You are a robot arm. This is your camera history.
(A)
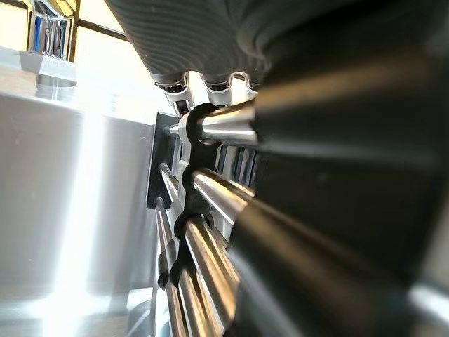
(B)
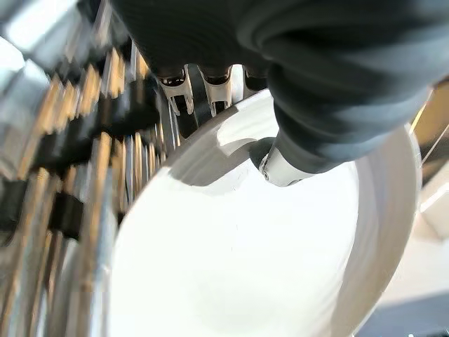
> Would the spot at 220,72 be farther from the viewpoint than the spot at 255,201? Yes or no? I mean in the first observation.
Yes.
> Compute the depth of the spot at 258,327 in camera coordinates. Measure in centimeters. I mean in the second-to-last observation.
6.0 centimetres.
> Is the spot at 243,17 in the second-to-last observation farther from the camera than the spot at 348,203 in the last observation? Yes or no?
No.
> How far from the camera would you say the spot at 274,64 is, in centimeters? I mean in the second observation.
6.1 centimetres.
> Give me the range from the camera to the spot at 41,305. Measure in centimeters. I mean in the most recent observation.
13.0 centimetres.
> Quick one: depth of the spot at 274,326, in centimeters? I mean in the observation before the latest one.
5.5 centimetres.
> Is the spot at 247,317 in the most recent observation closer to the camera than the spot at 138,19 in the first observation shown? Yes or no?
No.
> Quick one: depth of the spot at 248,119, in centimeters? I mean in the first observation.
7.6 centimetres.
